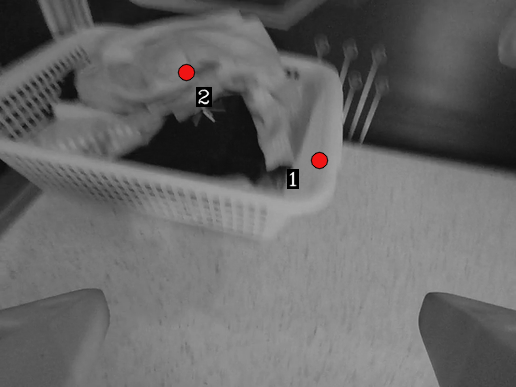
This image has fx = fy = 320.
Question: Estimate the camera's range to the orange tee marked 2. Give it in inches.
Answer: 13.4 in.

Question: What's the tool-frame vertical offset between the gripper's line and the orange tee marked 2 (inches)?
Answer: Up by 1.4 in.

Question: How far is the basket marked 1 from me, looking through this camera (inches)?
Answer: 11.3 in.

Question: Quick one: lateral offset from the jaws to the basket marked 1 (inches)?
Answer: Right by 2.0 in.

